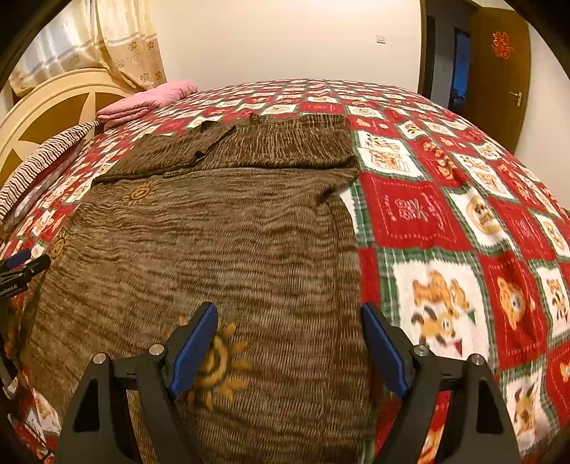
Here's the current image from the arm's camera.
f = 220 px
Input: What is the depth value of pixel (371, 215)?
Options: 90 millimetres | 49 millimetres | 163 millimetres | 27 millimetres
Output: 163 millimetres
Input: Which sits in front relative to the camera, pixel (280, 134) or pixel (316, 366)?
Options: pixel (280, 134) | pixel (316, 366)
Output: pixel (316, 366)
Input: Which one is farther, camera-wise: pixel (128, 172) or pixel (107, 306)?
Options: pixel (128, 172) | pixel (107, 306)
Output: pixel (128, 172)
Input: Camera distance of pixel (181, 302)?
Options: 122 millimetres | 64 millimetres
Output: 122 millimetres
